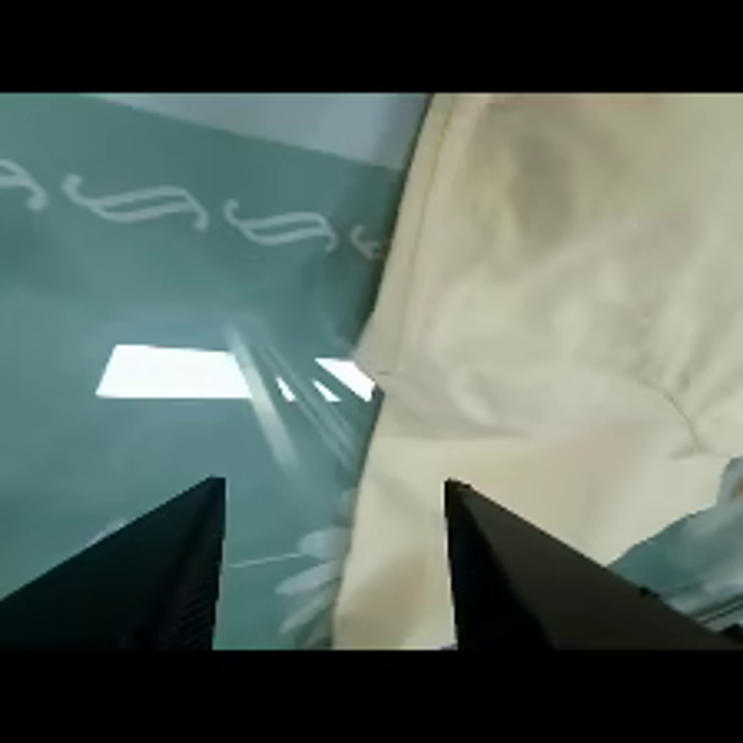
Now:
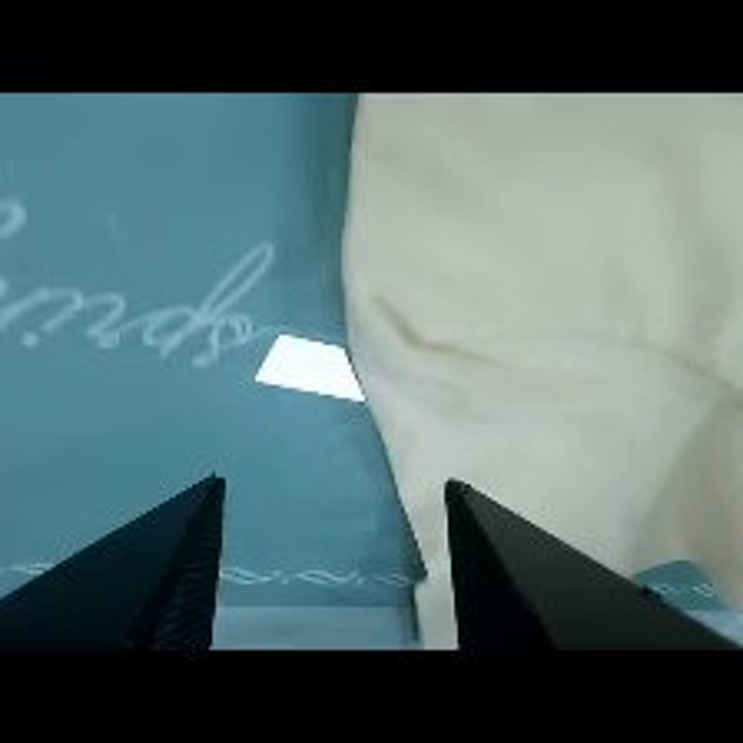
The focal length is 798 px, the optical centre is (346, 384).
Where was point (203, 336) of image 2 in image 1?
hidden
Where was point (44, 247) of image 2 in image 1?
out of view
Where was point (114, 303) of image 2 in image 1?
out of view
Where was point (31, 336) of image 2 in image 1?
out of view
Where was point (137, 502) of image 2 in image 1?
out of view
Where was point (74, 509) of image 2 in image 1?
out of view
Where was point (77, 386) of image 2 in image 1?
out of view
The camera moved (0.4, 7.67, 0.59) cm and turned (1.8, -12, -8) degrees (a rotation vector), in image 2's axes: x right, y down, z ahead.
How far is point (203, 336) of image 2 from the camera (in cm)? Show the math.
In image 1: hidden, so can't triangulate
Estimated depth ≈ 23.6 cm
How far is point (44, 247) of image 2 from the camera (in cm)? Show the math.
In image 1: out of view, so can't triangulate
Estimated depth ≈ 20.4 cm
